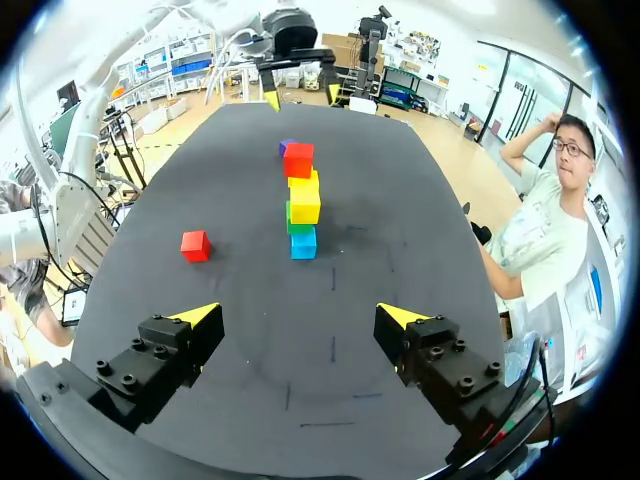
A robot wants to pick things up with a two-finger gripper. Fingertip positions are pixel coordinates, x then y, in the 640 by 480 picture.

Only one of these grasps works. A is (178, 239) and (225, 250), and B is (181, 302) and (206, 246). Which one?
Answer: A

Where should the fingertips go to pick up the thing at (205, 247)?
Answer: [[178, 255], [219, 244]]

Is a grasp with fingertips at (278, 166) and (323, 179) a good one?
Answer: Yes

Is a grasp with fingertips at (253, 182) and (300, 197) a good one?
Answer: No

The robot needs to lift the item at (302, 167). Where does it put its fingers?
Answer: [[277, 177], [325, 178]]

